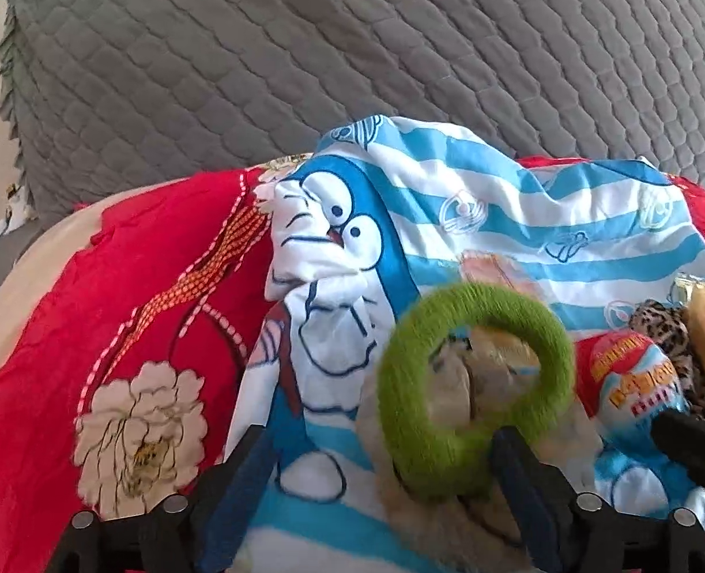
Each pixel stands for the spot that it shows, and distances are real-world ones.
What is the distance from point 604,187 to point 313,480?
244 mm

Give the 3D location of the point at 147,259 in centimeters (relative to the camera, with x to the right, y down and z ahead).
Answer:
(-16.5, -2.7, 25.3)

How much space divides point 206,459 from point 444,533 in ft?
0.367

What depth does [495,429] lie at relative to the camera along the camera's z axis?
0.103 metres

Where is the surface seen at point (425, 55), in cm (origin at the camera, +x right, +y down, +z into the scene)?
(8.3, -29.8, 37.8)

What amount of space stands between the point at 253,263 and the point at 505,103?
394mm

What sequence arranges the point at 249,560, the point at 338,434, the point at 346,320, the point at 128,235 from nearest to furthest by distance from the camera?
the point at 249,560, the point at 338,434, the point at 346,320, the point at 128,235

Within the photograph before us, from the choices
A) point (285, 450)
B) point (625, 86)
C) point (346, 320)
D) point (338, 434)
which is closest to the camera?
point (285, 450)

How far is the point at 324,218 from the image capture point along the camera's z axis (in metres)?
0.204

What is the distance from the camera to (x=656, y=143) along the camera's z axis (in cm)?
40.8

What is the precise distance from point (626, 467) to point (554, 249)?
0.156m

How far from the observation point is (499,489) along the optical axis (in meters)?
0.091

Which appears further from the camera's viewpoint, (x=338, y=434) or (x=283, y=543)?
(x=338, y=434)

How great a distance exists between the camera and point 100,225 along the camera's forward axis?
0.322 m

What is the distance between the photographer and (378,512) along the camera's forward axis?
0.099 meters

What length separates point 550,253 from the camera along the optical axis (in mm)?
225

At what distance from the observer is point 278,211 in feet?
0.635

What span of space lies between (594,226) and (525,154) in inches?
11.67

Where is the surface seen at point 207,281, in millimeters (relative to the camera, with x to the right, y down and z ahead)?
(-99, -6, 231)

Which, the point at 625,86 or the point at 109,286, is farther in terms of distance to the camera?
the point at 625,86

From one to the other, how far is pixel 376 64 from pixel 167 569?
48.2 centimetres

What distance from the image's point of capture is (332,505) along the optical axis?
3.87 inches

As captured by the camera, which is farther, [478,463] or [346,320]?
[346,320]
